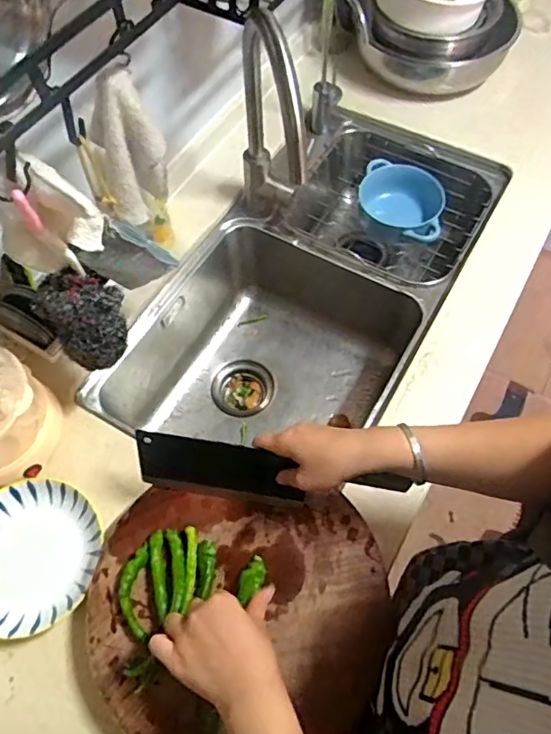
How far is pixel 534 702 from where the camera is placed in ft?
1.023

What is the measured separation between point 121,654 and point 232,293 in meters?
0.650

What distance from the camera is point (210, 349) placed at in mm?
1026

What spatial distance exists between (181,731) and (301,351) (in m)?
0.636

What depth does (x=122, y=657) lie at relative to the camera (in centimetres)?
56.7

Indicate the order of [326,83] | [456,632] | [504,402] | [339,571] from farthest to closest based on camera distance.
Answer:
[504,402] → [326,83] → [339,571] → [456,632]

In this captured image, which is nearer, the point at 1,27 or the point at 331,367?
the point at 1,27

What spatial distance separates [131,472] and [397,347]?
1.613 ft

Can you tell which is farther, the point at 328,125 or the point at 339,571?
the point at 328,125

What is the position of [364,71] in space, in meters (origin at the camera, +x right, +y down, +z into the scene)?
(0.178, -0.589, 1.093)

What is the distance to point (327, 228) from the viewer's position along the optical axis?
3.403 ft

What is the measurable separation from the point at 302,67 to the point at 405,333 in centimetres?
60.1

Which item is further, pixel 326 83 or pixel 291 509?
pixel 326 83

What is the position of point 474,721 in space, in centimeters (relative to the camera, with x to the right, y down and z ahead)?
(12.6, 22.4, 34.6)

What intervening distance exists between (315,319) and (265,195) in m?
0.248

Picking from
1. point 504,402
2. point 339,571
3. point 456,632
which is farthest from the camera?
point 504,402

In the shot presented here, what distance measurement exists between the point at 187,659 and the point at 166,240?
1.953 feet

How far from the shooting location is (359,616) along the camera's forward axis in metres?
0.581

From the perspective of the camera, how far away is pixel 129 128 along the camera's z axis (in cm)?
59.8

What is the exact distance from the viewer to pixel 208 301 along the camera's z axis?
100.7 centimetres

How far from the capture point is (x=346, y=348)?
100.4cm

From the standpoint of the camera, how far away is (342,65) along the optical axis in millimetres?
1091

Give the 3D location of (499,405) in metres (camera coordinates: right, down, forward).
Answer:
(0.650, 0.113, 1.589)
